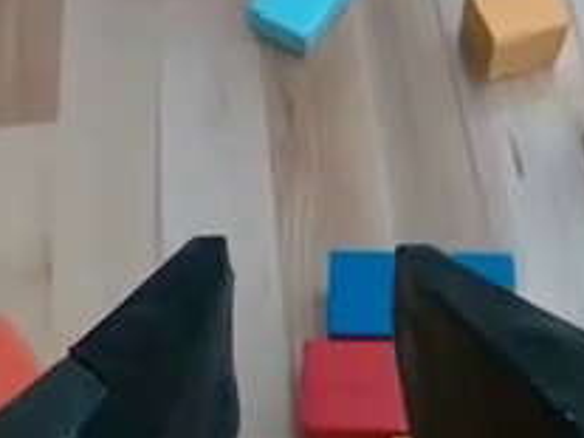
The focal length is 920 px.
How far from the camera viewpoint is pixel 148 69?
1.246 ft

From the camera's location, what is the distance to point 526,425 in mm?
71

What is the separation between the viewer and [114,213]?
354mm

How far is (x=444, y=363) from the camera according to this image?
0.09 metres

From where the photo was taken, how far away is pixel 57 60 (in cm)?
38.5

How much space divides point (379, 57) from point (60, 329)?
166 millimetres

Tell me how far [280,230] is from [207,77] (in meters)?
0.08

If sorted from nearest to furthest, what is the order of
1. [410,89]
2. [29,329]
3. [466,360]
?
[466,360] < [29,329] < [410,89]

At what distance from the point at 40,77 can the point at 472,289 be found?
0.32 m

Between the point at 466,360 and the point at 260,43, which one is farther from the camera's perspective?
the point at 260,43

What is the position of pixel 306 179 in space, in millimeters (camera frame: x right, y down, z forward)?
(5, -16, 355)

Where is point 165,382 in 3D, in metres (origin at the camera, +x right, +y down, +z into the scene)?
(-0.010, 0.012, 0.071)

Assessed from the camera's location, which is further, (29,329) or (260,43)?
(260,43)

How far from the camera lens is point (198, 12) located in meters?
0.39

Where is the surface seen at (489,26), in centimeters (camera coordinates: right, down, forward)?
(7.4, -7.3, 34.5)

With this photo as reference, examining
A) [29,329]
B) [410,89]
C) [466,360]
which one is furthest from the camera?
[410,89]

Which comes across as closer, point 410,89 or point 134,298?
point 134,298

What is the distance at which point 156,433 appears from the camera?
0.06m

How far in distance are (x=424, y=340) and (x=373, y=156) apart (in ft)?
0.88

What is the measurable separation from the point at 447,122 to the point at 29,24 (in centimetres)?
18.7

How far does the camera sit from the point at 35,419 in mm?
65

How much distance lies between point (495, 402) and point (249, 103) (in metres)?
0.30

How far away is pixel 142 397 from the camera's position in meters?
0.07
